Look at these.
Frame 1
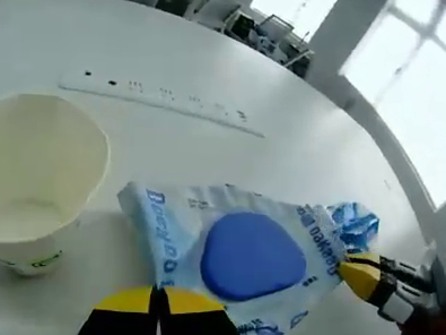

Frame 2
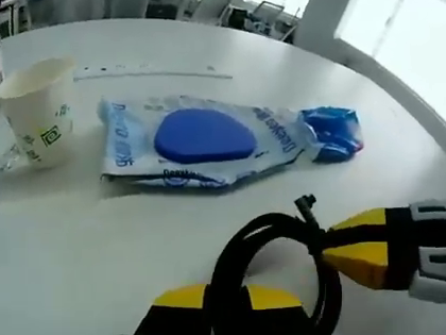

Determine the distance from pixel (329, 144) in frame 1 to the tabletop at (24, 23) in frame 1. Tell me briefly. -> 60.1 cm or so.
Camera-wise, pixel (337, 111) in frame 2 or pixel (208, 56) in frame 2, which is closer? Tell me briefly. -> Pixel (337, 111) in frame 2 is the nearer one.
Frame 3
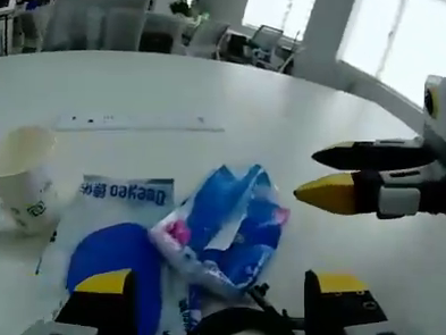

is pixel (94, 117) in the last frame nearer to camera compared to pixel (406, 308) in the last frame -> no
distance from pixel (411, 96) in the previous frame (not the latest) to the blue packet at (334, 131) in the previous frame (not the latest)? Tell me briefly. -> approx 198.7 cm
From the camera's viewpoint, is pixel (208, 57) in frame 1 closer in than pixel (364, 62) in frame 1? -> yes
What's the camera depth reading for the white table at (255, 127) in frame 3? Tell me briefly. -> 41.7 cm.
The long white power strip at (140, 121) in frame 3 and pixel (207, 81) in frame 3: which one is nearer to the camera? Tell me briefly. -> Going with the long white power strip at (140, 121) in frame 3.
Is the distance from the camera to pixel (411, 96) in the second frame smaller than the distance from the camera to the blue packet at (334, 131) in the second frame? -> no
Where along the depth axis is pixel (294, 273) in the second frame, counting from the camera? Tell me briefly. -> It's about 15.4 cm away.
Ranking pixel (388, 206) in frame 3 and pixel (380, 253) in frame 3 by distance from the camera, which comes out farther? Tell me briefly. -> It would be pixel (380, 253) in frame 3.
